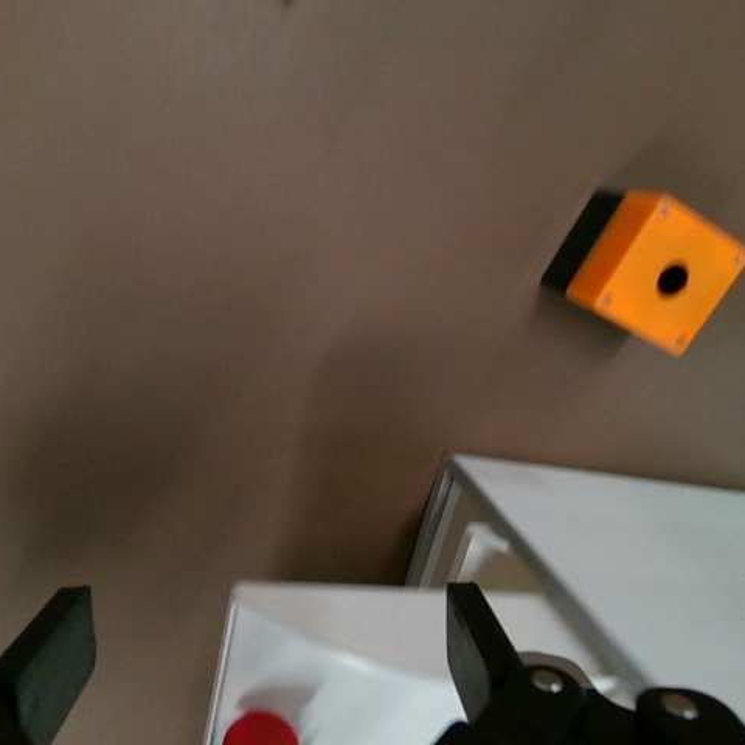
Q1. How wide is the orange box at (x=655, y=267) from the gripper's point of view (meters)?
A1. 0.100 meters

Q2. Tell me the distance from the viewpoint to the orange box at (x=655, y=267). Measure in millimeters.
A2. 357 millimeters

